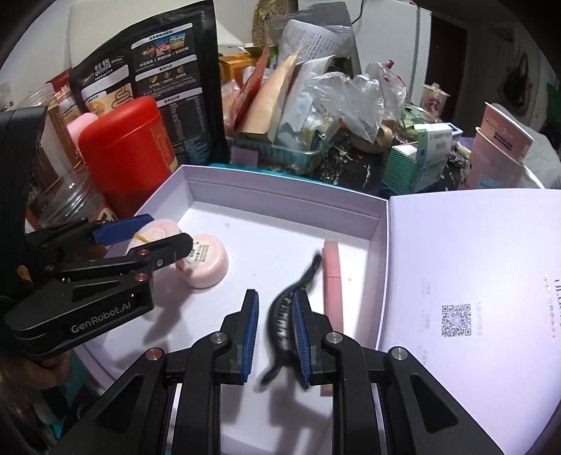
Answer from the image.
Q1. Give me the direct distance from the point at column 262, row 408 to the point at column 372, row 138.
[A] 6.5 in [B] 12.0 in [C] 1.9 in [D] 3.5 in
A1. B

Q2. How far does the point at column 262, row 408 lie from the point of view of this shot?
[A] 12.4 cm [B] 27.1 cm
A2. A

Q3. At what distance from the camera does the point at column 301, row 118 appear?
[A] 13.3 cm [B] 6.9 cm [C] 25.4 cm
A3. C

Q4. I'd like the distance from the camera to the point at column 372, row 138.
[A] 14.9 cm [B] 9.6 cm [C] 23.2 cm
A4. C

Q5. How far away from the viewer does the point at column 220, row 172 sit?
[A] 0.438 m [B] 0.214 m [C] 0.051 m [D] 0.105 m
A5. B

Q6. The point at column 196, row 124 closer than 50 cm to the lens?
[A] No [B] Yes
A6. B

